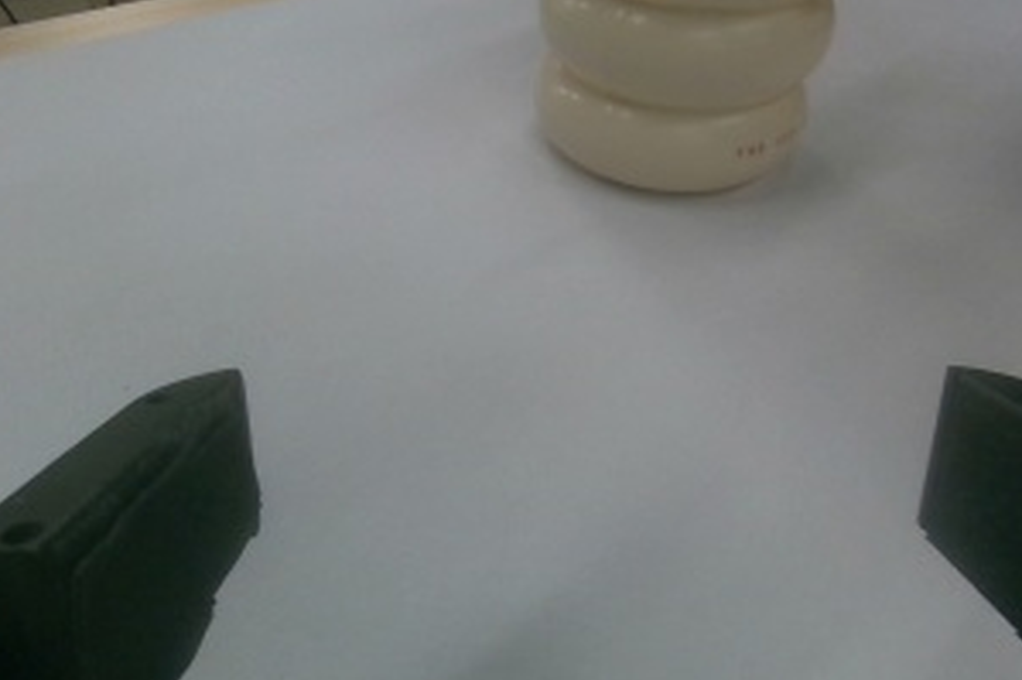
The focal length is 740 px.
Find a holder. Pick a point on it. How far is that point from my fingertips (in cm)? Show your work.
Where the fingertips would meet: at (580, 401), depth ≈ 11.4 cm
Holder: at (685, 87), depth ≈ 23.6 cm
Ahead = object depth - fingertip depth = 23.6 - 11.4 = 12.2 cm
Right of the fingertips ≈ 4.4 cm
Down from the fingertips ≈ -9.2 cm
Distance = √(ahead² + right² + down²) = √(12.2² + 4.4² + (-9.2)²) = 15.9 cm
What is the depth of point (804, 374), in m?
0.209
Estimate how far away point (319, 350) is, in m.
0.210
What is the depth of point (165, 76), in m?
0.324
